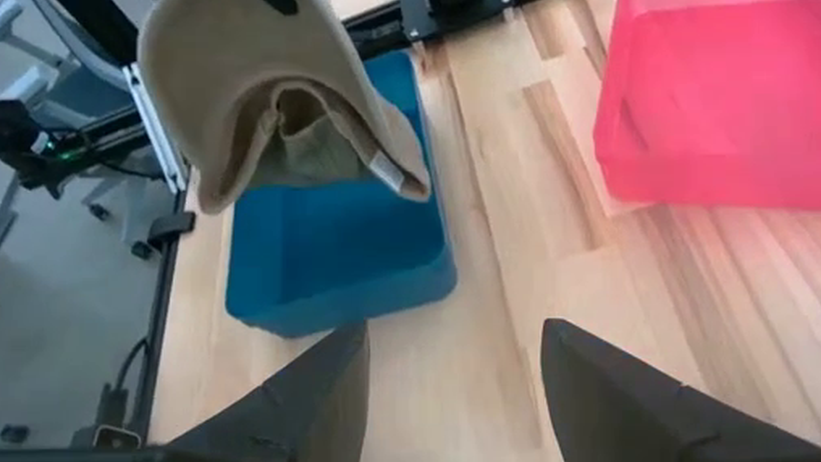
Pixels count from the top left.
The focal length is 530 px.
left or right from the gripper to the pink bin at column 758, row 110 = Right.
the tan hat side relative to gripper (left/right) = Left.
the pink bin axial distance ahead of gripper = 13.7 inches.
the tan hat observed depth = 15.3 inches.
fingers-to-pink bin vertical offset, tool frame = Up: 0.6 inches.
